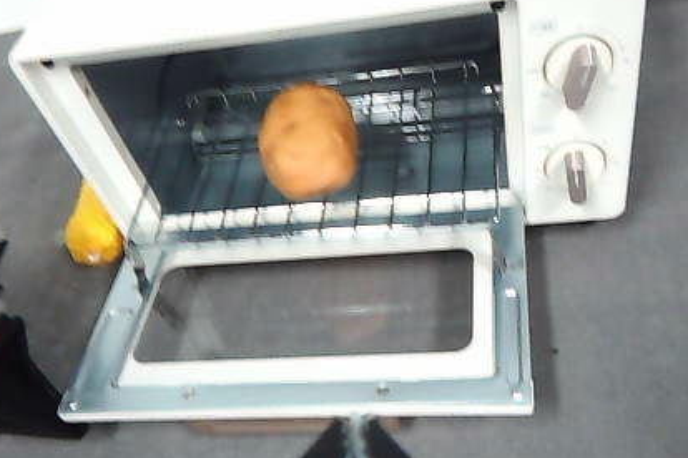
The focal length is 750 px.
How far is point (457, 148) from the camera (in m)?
0.565
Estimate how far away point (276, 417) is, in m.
0.488
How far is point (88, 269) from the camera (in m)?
0.600
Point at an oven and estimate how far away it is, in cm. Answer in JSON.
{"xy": [486, 153], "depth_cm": 55.4}
